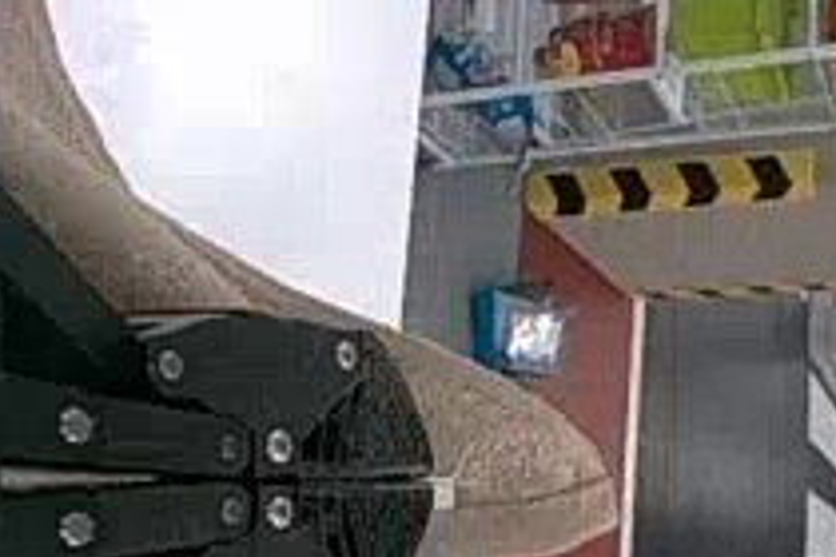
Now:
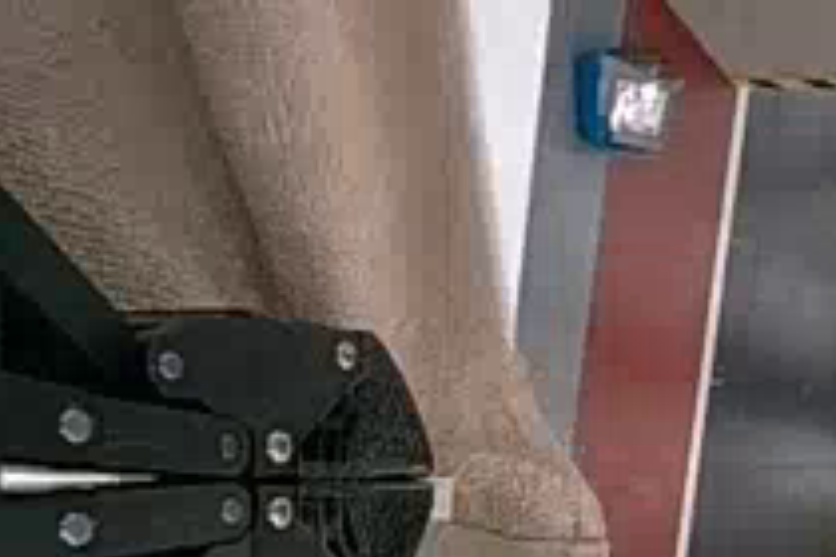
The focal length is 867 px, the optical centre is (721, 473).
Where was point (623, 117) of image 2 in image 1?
[520, 348]
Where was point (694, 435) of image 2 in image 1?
out of view
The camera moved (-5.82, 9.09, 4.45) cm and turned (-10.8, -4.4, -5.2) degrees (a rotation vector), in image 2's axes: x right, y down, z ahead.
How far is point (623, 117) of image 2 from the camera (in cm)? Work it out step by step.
In image 1: (520, 348)
Lens distortion: small
With the camera's turn undone = (520, 348) rotated by (10.8, 4.4, 5.2) degrees = (601, 162)
Disparity in y = 162 - 117 = 45 px
Pixels from centre = 162 - 473 = -311 px
Depth = (focal length * move down - pixels from centre * move ahead) / disparity = (867 * 9.09 - (-311) * 4.45) / 45 = (7881.03 - (-1383.95)) / 45 = 9264.98 / 45 = 205.9 cm
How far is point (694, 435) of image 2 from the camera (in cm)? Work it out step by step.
In image 1: out of view, so can't triangulate
Depth ≈ 319.3 cm
